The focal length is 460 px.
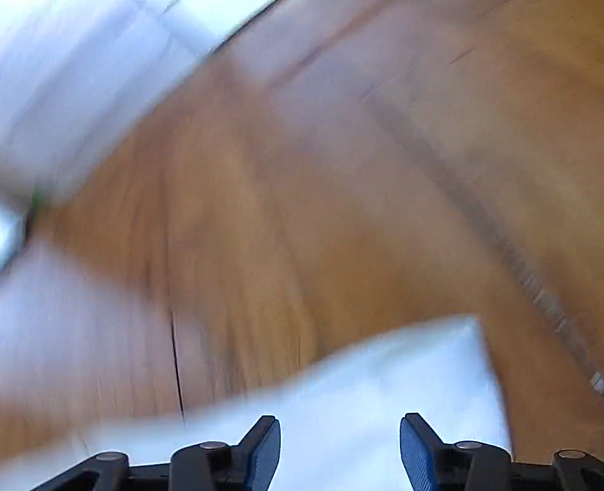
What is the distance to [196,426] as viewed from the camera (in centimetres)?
31.3

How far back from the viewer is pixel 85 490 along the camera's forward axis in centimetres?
7.5

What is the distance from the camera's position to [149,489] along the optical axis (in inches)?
3.21

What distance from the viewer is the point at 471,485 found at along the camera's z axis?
71 mm

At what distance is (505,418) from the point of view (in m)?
0.204

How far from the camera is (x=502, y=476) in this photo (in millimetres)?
73

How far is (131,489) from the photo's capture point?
80 millimetres

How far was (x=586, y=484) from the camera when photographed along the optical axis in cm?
6.9

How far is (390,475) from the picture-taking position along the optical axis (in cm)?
21.4
